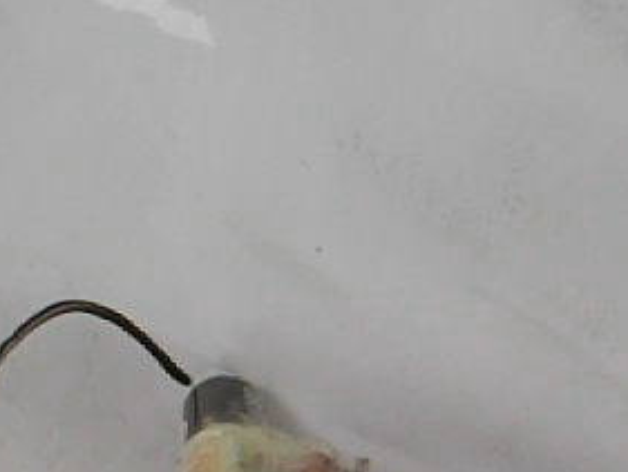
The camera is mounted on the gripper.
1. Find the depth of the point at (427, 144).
Close to 19.4 centimetres.
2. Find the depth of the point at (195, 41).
Close to 20.9 centimetres.
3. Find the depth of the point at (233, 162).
Close to 20.9 centimetres.
